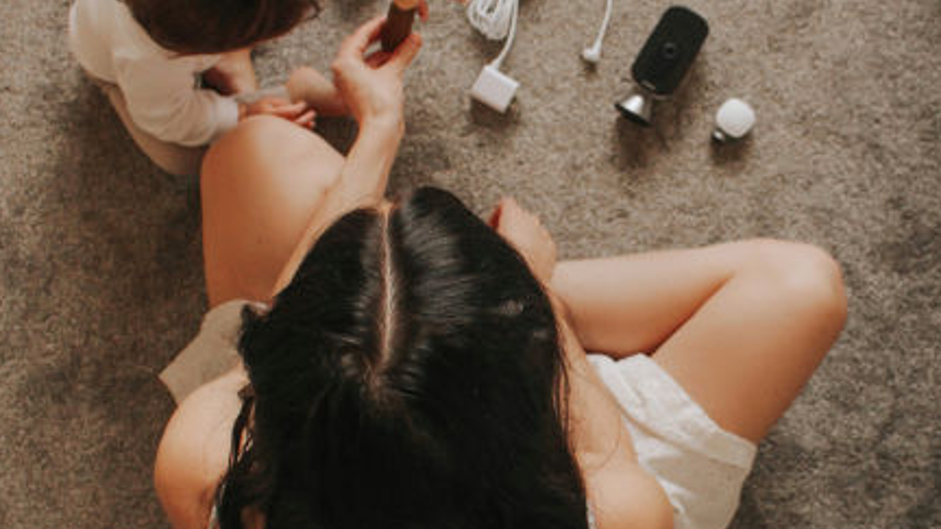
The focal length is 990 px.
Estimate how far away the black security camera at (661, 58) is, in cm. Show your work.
Endpoints: (695, 10), (628, 120)
Real size ≈ 15.6 cm
Size in pixels = sqrt((695 - 628)^2 + (120 - 10)^2) = 129 px
Distance from the camera = focal length * real size / size in pixels = 990 * 15.6 / 129 = 119.7 cm
